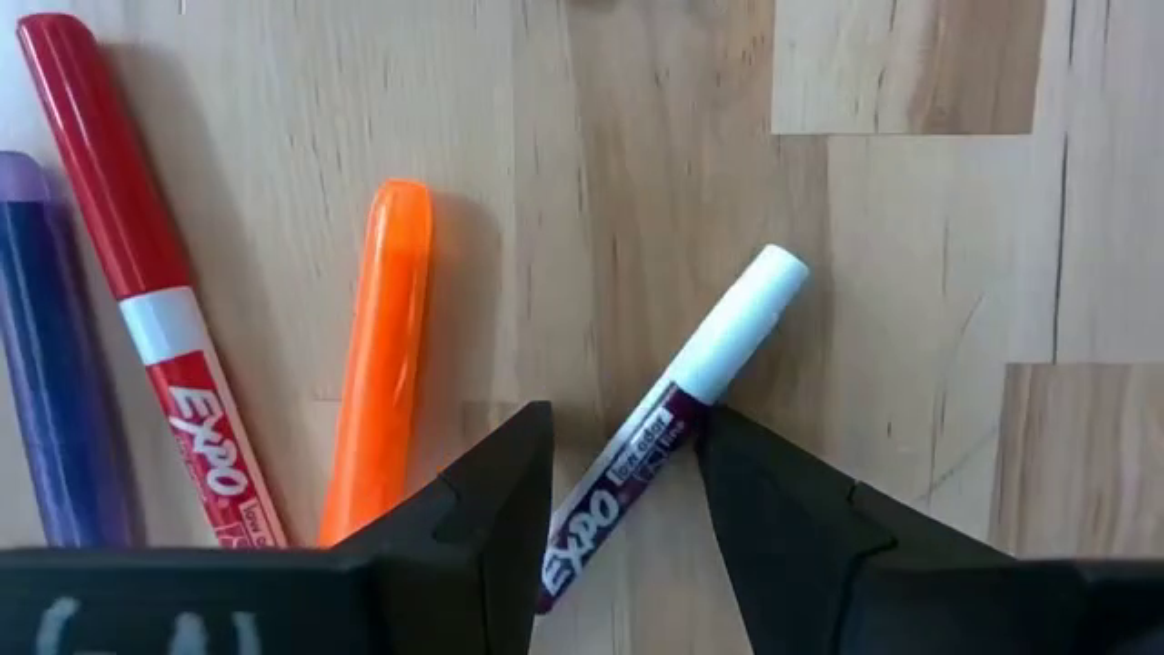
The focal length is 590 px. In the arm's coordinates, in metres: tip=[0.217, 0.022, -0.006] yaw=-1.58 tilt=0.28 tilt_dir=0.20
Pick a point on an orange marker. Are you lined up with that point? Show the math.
Orange marker: at (366, 492)
Where the gripper would land: (641, 436)
Offset right in the image ≈ -0.049 m
Offset up in the image ≈ -0.008 m
Image right, in the arm's axes = (cos(yaw), sin(yaw)) = (cos(-1.58), sin(-1.58)) = (-0.009, -1.000)
Image up, in the arm's axes = (-sin(yaw), cos(yaw)) = (1.000, -0.009)
Move = offset right × image right + offset up × image up = -0.049 × (-0.009, -1.000) + (-0.008) × (1.000, -0.009) = (-0.008, 0.049) m
New position = tip + move = (0.217, 0.022) + (-0.008, 0.049) = (0.209, 0.071) m
Distance to move = √((-0.008)² + 0.049²) = 0.050 m
Lined up (within 0.02 m)? 0.050 ≥ 0.02, so no
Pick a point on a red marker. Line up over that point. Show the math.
Red marker: at (122, 210)
Where the gripper would land: (641, 436)
Offset right in the image ≈ -0.089 m
Offset up in the image ≈ 0.041 m
Image right, in the arm's axes = (cos(yaw), sin(yaw)) = (cos(-1.58), sin(-1.58)) = (-0.009, -1.000)
Image up, in the arm's axes = (-sin(yaw), cos(yaw)) = (1.000, -0.009)
Move = offset right × image right + offset up × image up = -0.089 × (-0.009, -1.000) + 0.041 × (1.000, -0.009) = (0.042, 0.089) m
New position = tip + move = (0.217, 0.022) + (0.042, 0.089) = (0.259, 0.111) m
Distance to move = √(0.042² + 0.089²) = 0.098 m
Lined up to begin with (within 0.02 m)? 0.098 ≥ 0.02, so no
